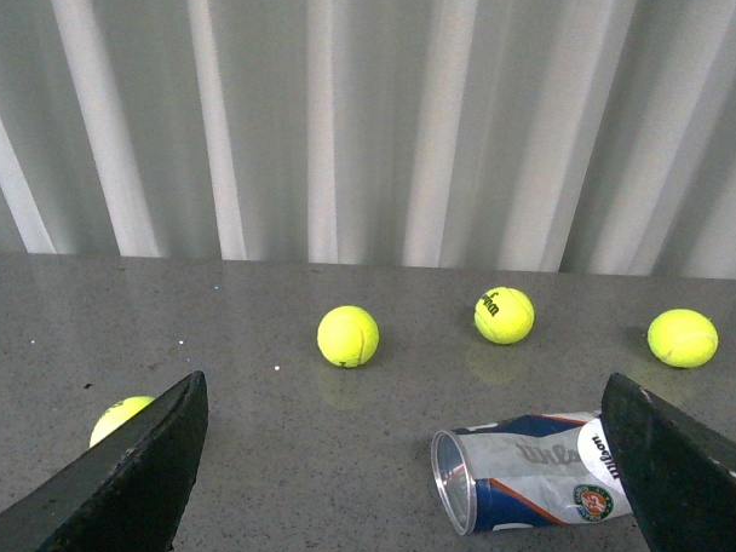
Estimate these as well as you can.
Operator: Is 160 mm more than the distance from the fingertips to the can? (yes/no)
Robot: No
